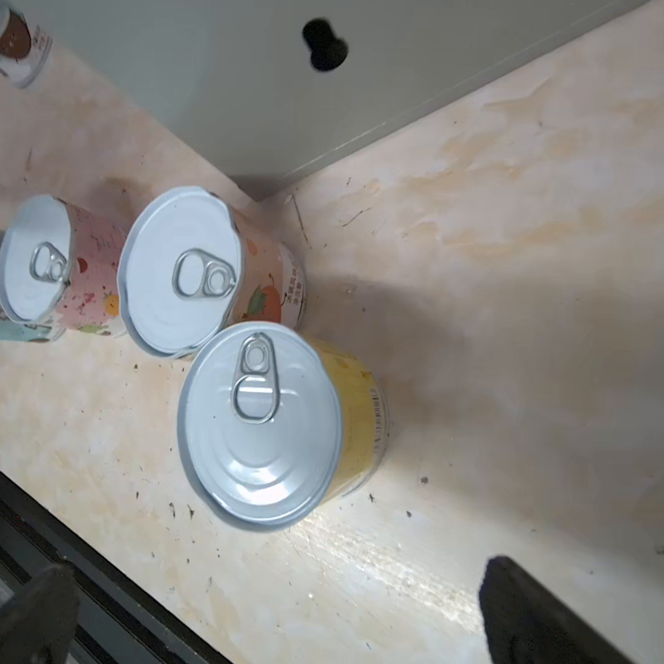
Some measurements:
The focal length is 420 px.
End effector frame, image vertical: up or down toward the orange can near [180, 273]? up
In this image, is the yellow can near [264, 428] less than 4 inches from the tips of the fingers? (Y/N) Y
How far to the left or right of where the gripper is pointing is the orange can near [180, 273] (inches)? left by 1.6
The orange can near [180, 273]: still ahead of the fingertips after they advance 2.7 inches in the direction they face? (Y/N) Y
